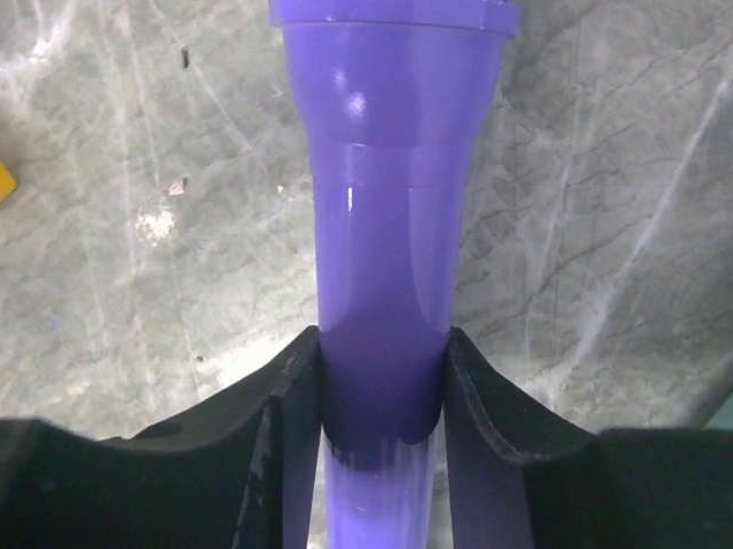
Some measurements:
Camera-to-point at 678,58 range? 11.3 centimetres
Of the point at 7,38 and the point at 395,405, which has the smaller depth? the point at 395,405
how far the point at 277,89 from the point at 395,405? 9.0 centimetres
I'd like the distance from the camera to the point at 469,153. 10.5 centimetres
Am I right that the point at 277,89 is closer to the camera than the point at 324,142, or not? no
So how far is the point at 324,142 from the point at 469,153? 3.0 centimetres
